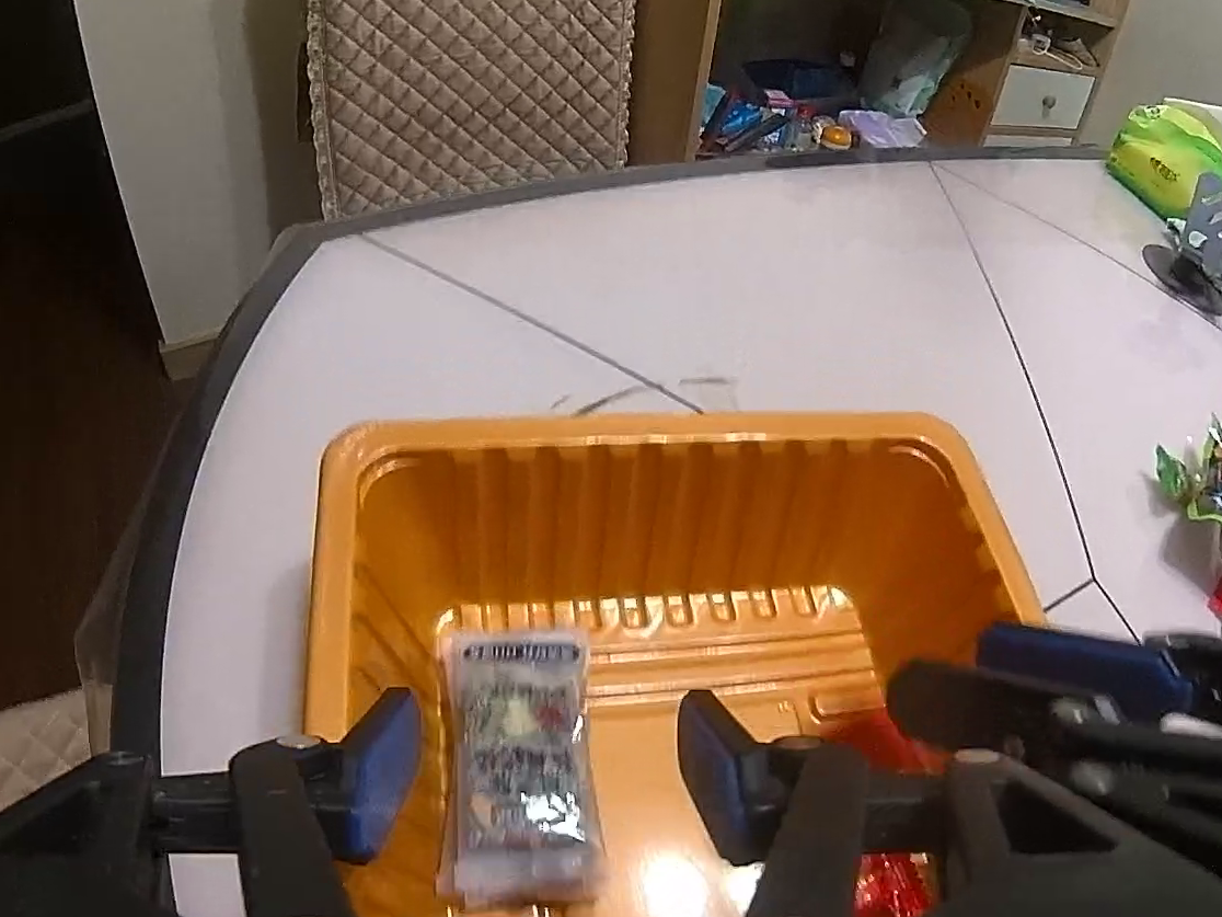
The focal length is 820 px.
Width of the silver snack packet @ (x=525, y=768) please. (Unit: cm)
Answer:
About 4.1 cm.
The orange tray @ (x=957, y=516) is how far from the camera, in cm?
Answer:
About 25.0 cm.
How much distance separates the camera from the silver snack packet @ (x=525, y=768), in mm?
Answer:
About 227 mm.
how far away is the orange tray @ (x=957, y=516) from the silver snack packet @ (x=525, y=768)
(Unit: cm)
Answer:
About 16.2 cm.
